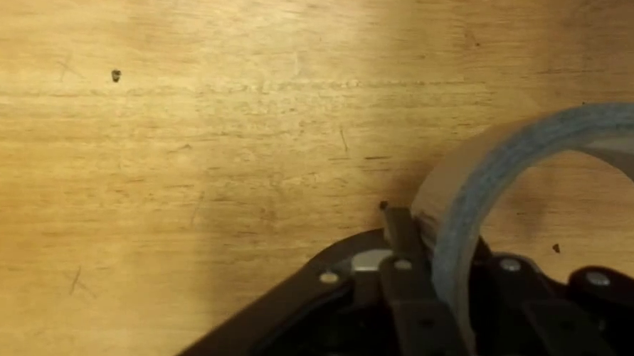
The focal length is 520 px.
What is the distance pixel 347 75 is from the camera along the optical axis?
258 mm

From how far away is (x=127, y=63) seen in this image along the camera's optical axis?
0.253 meters

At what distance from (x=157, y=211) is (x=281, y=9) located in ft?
0.378

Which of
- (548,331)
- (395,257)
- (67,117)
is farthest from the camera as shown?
(67,117)

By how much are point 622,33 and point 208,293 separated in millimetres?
248

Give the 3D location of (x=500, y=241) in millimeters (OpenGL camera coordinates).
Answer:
(94, -32, -263)

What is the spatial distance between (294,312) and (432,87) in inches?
7.08

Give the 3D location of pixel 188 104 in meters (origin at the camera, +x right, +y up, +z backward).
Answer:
(-0.062, 0.035, -0.254)

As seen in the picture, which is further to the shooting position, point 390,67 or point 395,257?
point 390,67

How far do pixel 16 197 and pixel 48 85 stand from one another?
55 mm

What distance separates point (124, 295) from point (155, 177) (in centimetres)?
5.9

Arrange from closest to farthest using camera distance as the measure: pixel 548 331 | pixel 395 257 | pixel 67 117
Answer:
pixel 548 331
pixel 395 257
pixel 67 117

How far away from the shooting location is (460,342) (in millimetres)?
92

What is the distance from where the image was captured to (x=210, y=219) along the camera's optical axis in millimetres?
256

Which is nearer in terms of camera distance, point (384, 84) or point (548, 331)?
point (548, 331)

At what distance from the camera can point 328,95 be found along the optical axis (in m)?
0.257

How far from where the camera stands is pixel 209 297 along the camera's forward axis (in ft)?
0.843

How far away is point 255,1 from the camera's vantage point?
255 mm

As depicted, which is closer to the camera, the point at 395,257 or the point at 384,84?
the point at 395,257

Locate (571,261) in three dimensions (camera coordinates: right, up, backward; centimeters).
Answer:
(13.1, -4.3, -26.5)

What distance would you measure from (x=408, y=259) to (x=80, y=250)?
0.184 m

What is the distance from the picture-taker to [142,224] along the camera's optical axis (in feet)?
0.835

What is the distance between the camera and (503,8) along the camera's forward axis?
26.0 cm
